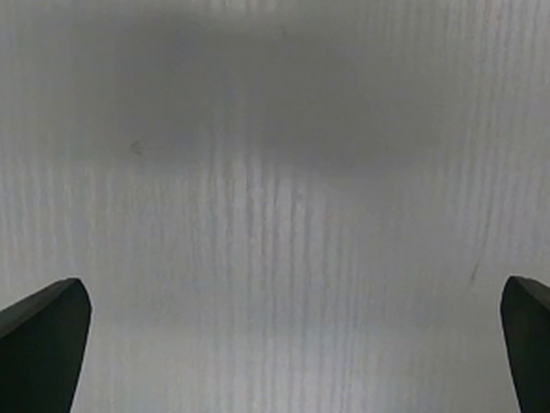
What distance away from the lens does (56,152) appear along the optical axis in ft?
0.694

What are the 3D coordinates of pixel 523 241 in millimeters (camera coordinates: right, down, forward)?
(74, 11, 213)

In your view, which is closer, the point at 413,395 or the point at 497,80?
the point at 497,80

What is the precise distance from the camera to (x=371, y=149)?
20.6cm

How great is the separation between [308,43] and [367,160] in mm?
37

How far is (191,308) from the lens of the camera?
22.7 cm

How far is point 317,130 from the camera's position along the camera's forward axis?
20.5cm

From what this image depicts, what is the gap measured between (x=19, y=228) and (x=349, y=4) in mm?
118

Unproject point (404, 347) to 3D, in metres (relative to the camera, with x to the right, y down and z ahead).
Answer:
(0.041, 0.045, 0.228)

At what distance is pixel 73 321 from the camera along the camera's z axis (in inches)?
5.73

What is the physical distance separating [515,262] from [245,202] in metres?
0.083

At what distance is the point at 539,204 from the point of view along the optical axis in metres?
0.208

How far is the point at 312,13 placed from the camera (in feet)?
0.633

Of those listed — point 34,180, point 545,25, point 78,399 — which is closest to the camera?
point 545,25

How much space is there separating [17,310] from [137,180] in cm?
8.9

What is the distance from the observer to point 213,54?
0.652 feet

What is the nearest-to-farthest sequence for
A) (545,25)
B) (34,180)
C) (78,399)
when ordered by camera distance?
(545,25) → (34,180) → (78,399)

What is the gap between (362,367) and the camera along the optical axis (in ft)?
0.760

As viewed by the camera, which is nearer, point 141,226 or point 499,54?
point 499,54

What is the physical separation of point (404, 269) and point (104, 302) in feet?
0.308

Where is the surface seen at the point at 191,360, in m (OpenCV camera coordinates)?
(-0.027, 0.050, 0.234)

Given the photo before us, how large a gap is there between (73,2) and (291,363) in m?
0.127
